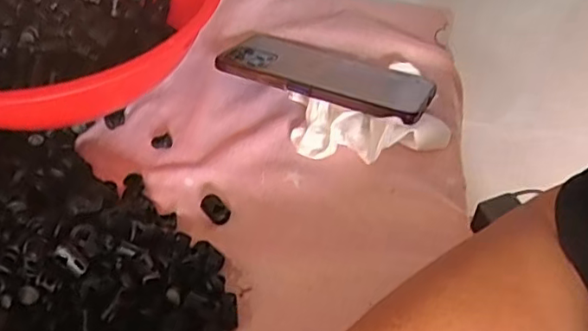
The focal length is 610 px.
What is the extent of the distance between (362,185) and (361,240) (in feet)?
0.146

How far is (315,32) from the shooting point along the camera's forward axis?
53.8cm

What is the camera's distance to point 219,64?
475 millimetres

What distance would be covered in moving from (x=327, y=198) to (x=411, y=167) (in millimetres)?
70

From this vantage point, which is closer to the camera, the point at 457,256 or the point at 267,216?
the point at 457,256

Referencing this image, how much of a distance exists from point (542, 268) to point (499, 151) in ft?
3.617

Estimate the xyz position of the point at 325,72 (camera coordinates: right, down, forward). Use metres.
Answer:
(0.025, -0.074, 0.481)

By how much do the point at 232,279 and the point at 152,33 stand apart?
0.682ft

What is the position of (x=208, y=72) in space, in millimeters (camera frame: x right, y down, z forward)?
(-68, -74, 486)

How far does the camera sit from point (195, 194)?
41.3 cm

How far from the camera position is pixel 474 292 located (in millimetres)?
294

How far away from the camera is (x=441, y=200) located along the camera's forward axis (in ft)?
1.349

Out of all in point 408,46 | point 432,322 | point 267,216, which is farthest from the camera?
point 408,46

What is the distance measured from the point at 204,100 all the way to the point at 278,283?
169 mm

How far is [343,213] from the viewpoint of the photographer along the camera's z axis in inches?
15.70

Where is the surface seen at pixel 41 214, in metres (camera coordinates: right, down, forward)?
(-0.145, 0.028, 0.352)

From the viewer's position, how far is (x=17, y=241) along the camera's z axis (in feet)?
1.112

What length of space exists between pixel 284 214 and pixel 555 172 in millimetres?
1202

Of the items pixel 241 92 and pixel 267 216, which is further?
pixel 241 92

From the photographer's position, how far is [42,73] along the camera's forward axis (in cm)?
41.6

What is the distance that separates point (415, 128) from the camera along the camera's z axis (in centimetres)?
43.1

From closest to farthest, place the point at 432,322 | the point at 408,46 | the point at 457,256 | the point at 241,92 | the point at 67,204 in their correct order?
the point at 432,322 → the point at 457,256 → the point at 67,204 → the point at 241,92 → the point at 408,46

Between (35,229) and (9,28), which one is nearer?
(35,229)
